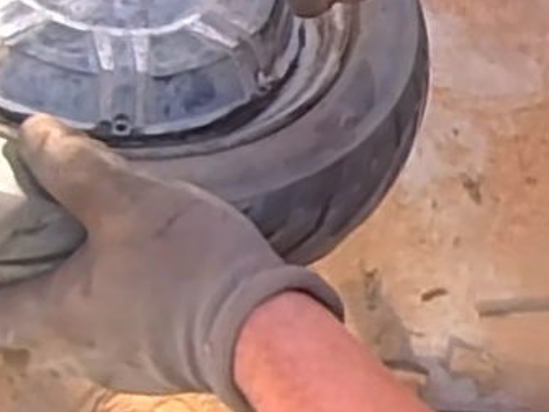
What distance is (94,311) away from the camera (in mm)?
399

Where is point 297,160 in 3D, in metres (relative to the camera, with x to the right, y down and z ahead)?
(0.011, -0.021, 0.458)

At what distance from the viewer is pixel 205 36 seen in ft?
1.62

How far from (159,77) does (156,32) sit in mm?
30

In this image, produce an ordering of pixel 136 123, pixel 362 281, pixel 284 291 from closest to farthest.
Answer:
pixel 284 291, pixel 136 123, pixel 362 281

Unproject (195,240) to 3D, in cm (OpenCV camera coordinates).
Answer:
(-3.1, 1.3, 39.2)

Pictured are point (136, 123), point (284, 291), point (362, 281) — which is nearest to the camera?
point (284, 291)

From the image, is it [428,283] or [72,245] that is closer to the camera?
[72,245]

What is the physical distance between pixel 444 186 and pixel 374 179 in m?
0.20

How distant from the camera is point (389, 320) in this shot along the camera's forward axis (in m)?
0.65

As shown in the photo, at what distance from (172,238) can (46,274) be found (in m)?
0.06

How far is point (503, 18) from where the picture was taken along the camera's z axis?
68.6 centimetres

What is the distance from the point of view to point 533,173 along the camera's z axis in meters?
0.67

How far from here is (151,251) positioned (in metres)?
0.39

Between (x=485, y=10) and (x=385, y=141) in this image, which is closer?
(x=385, y=141)

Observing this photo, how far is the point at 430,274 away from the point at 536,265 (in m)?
0.07

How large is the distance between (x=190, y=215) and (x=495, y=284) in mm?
323

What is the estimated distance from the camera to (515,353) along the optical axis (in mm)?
655

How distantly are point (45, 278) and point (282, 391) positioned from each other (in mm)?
118

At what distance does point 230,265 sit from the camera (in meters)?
0.39

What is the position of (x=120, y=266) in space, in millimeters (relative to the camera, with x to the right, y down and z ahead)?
(-60, 23, 392)

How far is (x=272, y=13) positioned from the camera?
0.52 metres
